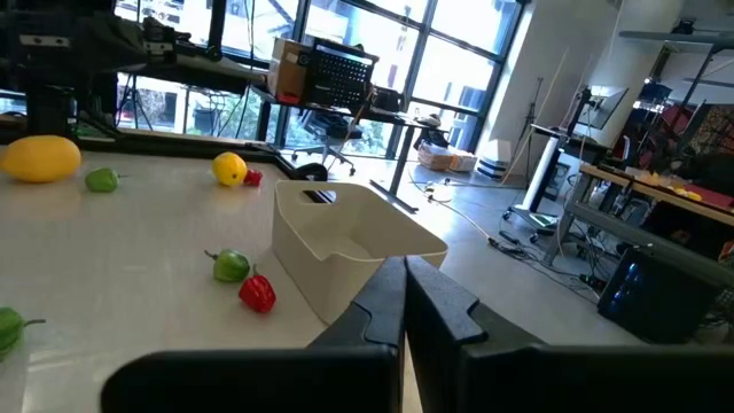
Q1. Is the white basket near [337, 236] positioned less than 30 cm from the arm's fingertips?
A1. no

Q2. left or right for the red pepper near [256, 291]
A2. left

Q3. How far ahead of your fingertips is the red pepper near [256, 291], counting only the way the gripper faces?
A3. 199 mm

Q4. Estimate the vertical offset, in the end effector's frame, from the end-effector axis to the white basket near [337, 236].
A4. down: 169 mm

